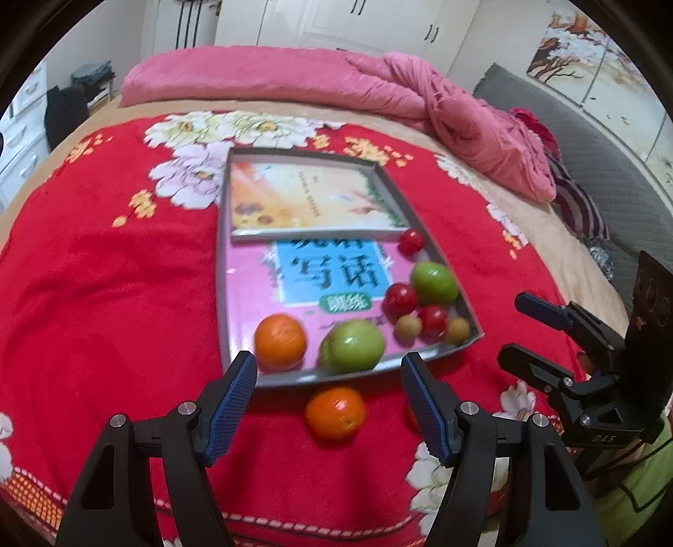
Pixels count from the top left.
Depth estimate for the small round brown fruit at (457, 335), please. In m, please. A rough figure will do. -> 0.22 m
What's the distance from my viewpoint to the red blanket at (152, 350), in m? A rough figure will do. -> 0.16 m
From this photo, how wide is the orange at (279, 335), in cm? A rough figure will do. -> 4 cm
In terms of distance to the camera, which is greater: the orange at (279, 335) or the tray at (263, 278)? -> the tray
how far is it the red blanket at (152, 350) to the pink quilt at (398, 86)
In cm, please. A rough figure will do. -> 89 cm
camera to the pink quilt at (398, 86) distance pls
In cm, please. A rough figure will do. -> 61 cm
